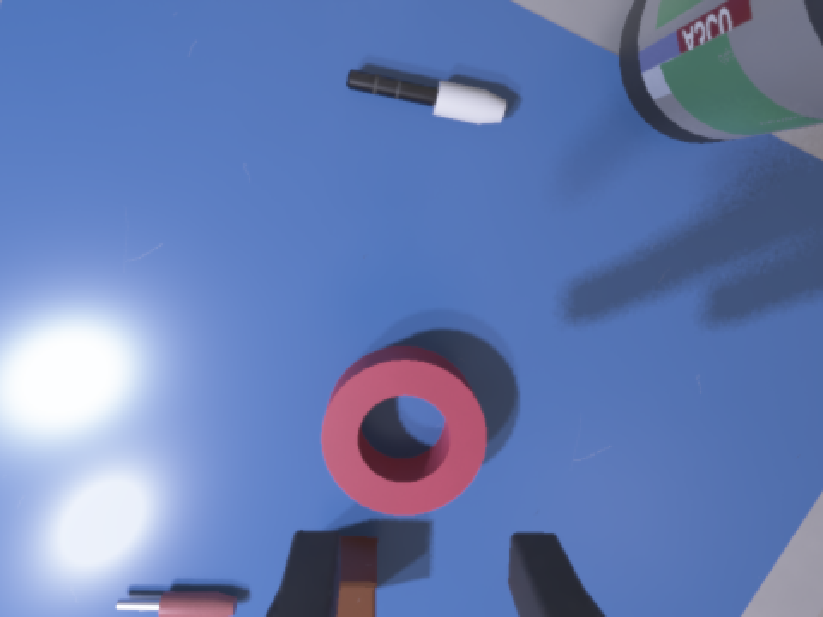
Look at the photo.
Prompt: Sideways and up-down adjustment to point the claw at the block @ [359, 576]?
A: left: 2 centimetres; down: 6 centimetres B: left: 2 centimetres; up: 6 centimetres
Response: A

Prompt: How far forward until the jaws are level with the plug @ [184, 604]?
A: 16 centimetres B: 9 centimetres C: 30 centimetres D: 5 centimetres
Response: B

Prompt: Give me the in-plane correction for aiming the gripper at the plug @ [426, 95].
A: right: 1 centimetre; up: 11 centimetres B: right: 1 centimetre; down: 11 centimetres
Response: A

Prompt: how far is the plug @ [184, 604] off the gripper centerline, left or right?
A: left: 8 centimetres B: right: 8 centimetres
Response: A

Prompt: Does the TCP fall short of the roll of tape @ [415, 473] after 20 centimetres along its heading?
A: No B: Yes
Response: A

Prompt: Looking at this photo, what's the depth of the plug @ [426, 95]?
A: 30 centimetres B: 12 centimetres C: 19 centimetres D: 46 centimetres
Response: C

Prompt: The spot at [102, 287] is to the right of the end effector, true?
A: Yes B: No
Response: B

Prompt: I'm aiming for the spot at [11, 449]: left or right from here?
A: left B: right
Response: A

